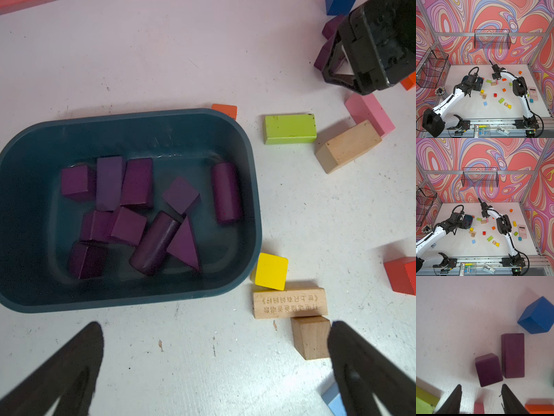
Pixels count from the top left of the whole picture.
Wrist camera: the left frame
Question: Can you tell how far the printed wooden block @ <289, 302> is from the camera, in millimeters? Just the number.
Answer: 236

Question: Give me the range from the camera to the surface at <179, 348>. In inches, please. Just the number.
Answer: 10

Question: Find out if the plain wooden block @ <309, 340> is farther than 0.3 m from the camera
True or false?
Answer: false

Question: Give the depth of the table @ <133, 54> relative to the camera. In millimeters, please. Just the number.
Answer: 323

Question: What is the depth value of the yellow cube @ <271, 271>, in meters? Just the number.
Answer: 0.23

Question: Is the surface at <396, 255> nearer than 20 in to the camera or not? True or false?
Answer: true

